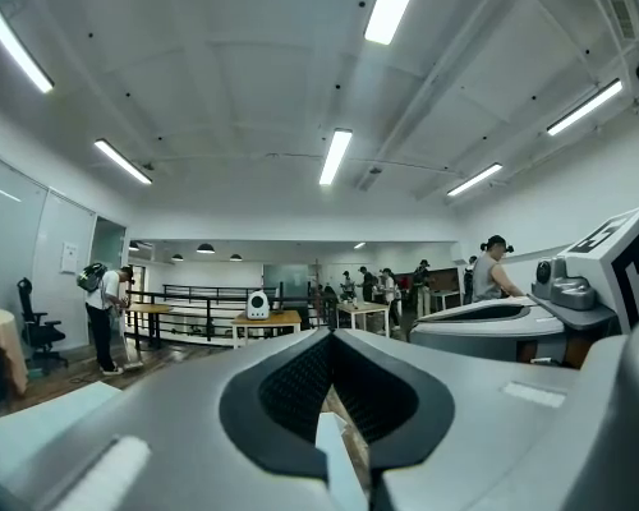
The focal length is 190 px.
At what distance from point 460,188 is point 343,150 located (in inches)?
102.31

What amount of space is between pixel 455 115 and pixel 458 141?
2.046ft

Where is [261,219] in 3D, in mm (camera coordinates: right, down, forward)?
(-1201, -736, 3841)

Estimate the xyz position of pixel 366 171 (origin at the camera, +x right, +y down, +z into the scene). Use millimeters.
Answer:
(960, -1732, 3679)

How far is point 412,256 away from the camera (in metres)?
5.491

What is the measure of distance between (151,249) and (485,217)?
30.115 ft

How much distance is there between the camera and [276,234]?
3.871 metres

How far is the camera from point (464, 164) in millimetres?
2983

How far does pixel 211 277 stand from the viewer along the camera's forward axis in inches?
203.26

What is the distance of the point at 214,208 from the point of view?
3.672 m

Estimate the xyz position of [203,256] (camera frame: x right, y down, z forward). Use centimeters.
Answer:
(-332.1, 6.9, 514.5)

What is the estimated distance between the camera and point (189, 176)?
3599 mm

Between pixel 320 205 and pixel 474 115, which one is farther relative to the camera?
pixel 320 205

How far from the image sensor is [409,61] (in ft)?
4.533

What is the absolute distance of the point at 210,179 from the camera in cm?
368.2

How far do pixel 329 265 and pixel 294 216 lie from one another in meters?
1.830

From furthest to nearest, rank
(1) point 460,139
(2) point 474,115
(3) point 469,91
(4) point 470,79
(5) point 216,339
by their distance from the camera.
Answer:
(5) point 216,339 → (1) point 460,139 → (2) point 474,115 → (3) point 469,91 → (4) point 470,79

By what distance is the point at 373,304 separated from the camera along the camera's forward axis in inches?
155.87

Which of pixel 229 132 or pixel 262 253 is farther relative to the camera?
pixel 262 253

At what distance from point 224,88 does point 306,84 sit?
1066 mm

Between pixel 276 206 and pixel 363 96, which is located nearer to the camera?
pixel 363 96

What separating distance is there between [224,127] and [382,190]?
3.628 metres

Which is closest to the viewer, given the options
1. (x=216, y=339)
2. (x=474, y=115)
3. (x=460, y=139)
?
(x=474, y=115)
